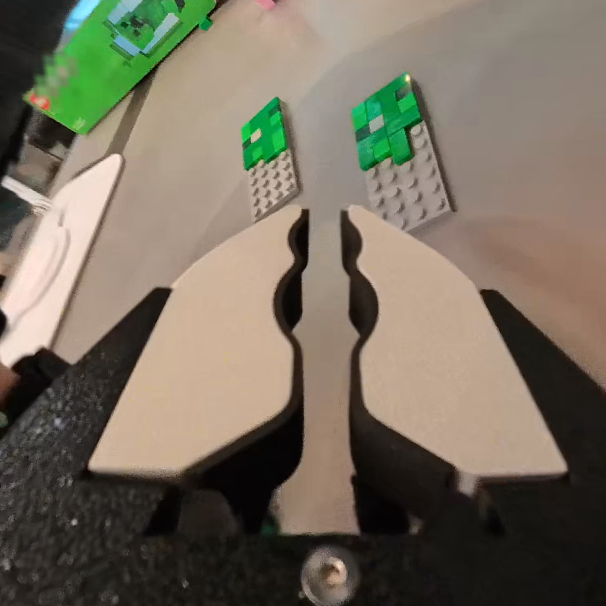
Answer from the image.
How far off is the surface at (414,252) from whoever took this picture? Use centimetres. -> That's 11 centimetres.
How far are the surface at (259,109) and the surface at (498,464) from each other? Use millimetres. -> Best guess: 281 millimetres.
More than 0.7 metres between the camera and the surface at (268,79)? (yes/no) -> No
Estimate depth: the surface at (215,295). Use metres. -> I'd say 0.09 metres.
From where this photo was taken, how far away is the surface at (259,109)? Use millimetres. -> 298 millimetres or so.
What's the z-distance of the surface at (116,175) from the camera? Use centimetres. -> It's 43 centimetres away.
